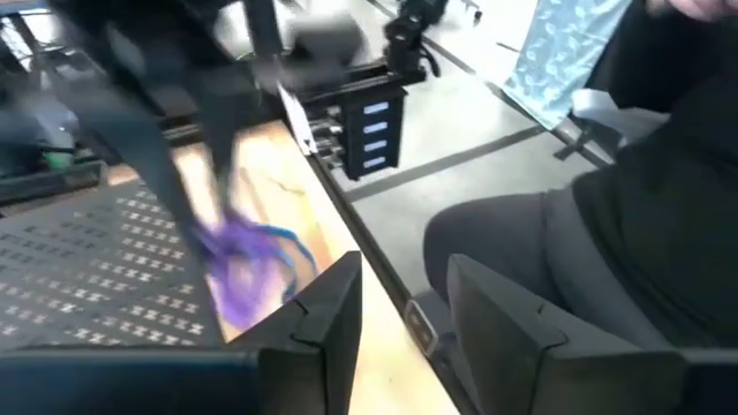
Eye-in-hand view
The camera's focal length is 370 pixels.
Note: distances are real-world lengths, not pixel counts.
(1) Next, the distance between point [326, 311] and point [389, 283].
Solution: 34.3 cm
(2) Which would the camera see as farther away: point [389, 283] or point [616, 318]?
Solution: Point [616, 318]
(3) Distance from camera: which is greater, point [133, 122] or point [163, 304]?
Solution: Point [163, 304]
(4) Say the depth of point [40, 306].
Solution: 39.3 cm
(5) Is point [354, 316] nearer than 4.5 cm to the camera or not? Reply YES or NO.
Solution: NO
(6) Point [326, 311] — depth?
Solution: 7.1 cm
